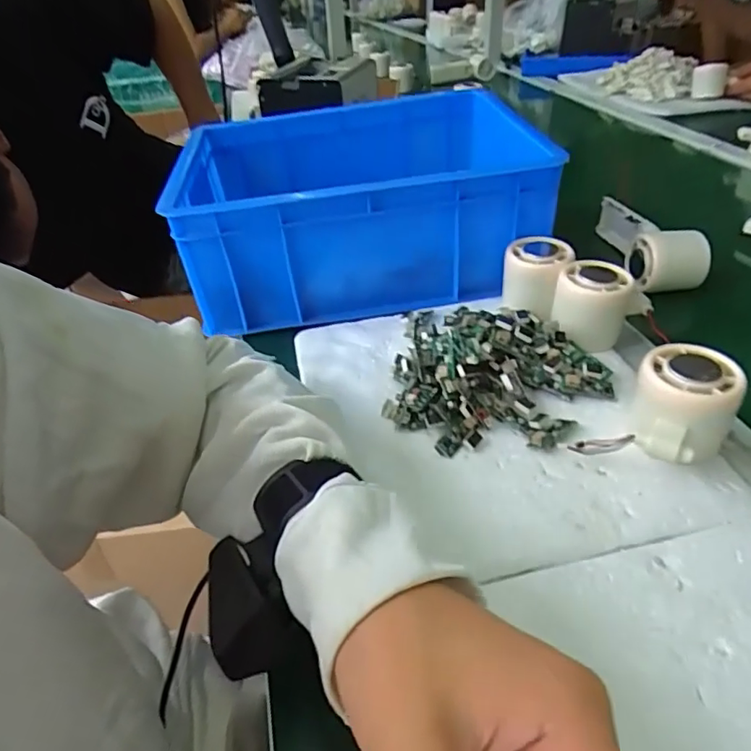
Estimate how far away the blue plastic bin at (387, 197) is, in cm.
57.1
